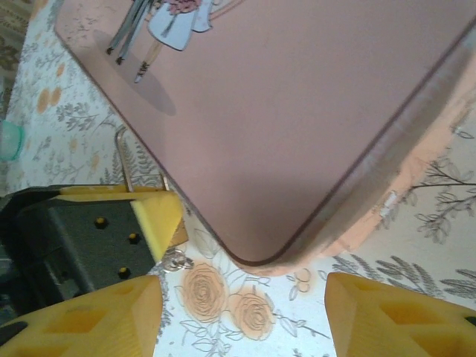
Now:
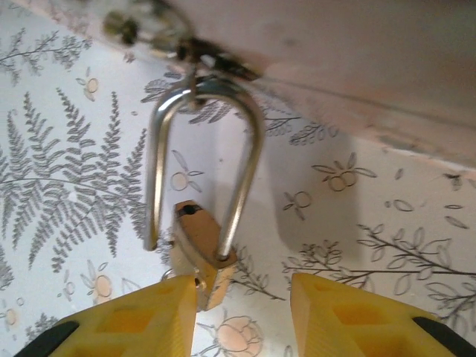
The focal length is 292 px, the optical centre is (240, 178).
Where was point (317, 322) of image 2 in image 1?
on the gripper
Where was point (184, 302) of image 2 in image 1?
on the gripper
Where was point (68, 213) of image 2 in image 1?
hidden
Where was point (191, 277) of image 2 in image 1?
on the gripper
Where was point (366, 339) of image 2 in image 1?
on the gripper
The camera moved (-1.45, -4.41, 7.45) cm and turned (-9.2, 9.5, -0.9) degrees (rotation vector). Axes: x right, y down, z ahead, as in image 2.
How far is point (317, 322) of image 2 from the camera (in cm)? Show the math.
Same point in image 1: it moves with the camera, so can't triangulate
Estimated depth ≈ 6.5 cm
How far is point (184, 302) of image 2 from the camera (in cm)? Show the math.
Same point in image 1: it moves with the camera, so can't triangulate
Estimated depth ≈ 7.8 cm
